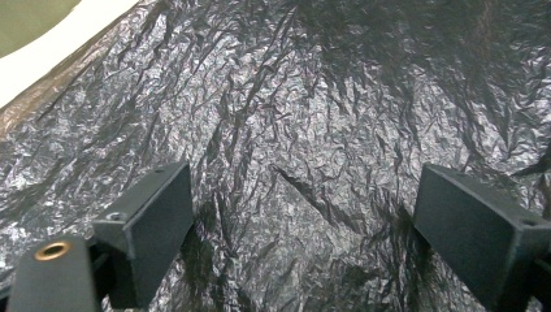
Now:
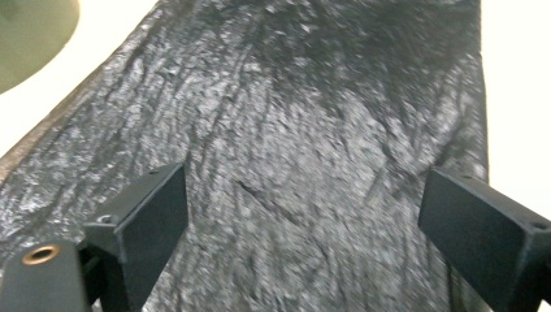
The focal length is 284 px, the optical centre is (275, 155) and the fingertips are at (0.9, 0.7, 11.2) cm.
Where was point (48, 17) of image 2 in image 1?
out of view
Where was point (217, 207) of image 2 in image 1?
[251, 200]
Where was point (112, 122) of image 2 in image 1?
[125, 87]
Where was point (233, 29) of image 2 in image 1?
out of view
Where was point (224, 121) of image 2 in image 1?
[261, 94]
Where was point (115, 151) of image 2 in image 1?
[126, 122]
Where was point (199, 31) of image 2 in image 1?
out of view
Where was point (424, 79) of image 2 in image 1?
[514, 57]
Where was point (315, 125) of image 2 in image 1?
[375, 105]
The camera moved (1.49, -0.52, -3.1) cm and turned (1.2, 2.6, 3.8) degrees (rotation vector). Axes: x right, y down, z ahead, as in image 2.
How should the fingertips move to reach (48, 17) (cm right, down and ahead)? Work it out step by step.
Same point in image 1: out of view, so can't triangulate
Estimated depth: about 18.1 cm
Right of the camera: about -14.6 cm
Down from the camera: about -8.9 cm
Offset = (right, down, depth) - fingertips = (-14.6, -8.9, 18.1) - (0.9, 0.7, 11.2) = (-15.5, -9.6, 6.9) cm
Between the fingers? no
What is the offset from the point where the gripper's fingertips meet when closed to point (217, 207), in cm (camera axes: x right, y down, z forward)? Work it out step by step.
Same point in image 1: (251, 200)
Lens distortion: small
Without the rotation = (251, 200) rotated by (-1.2, -2.6, -3.8) degrees = (241, 208)
Shift in x = 241 - 217 = 24 px
Pixels from centre = 241 - 275 = -34 px
Depth = (focal length * move right - pixels from centre * move ahead) / shift = (284 * 1.49 - (-34) * (-3.1)) / 24 = (423.16 - 105.4) / 24 = 317.76 / 24 = 13.2 cm
Right of the camera = (x - centre x) * depth / focal length = (217 - 275) * 13.2 / 284 = -2.7 cm
Down from the camera = (y - centre y) * depth / focal length = (207 - 155) * 13.2 / 284 = 2.4 cm
Offset = (right, down, depth) - fingertips = (-2.7, 2.4, 13.2) - (0.9, 0.7, 11.2) = (-3.6, 1.7, 2.0) cm
Between the fingers? no
